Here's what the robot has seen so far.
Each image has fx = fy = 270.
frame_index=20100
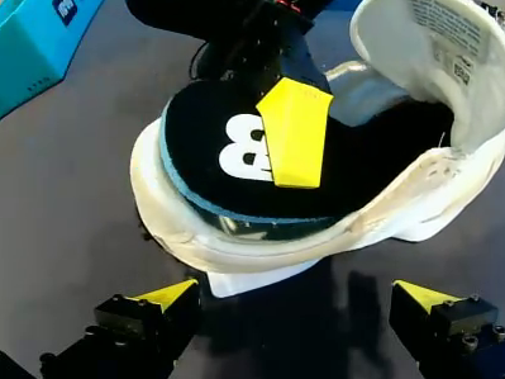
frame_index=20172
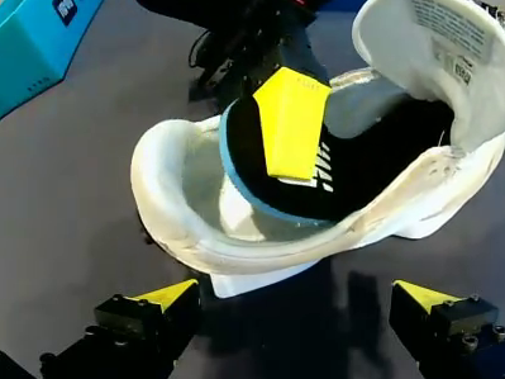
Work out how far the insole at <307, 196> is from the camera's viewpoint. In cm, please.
Approximately 10.5 cm.
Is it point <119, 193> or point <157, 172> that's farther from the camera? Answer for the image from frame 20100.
Point <119, 193>.
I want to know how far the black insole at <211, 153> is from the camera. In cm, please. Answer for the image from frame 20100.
Approximately 9.1 cm.
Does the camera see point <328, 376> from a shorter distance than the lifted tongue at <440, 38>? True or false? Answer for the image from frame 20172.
False.
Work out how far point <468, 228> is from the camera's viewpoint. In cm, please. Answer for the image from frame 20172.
Approximately 17.1 cm.
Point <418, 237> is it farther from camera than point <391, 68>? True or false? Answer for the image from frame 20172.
True.
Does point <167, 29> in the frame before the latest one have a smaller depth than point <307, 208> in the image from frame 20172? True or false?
False.
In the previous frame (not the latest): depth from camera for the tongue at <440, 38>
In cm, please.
Approximately 6.6 cm.
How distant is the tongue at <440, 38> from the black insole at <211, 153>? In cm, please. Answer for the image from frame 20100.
Approximately 9.2 cm.
